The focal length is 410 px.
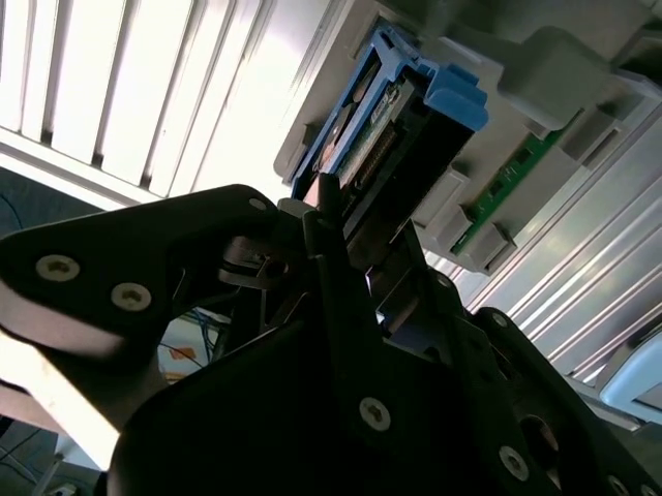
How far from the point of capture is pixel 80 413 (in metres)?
0.066

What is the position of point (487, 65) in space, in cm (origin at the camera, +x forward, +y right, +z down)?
(26.8, 10.4, -11.9)

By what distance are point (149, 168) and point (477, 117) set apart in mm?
286

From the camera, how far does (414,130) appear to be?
0.126m

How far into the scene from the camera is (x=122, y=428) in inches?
2.44

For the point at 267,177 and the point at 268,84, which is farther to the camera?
the point at 267,177

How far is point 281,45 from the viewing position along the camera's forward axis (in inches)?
10.90

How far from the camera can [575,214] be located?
13.25 inches

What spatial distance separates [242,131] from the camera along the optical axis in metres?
0.310

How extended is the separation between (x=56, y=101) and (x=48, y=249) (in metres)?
0.300

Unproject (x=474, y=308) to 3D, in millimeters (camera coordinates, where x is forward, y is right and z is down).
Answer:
(391, 138, 60)

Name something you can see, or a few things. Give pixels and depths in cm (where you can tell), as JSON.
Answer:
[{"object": "disk", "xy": [357, 145]}, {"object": "stand", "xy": [537, 82], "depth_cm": 14.6}]

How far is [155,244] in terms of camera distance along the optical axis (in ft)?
0.271

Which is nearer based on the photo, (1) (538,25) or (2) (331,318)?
(2) (331,318)

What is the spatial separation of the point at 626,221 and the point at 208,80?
1.157 ft

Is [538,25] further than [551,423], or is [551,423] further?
[538,25]

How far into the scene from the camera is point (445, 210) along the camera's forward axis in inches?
12.61

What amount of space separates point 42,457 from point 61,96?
234.5 cm
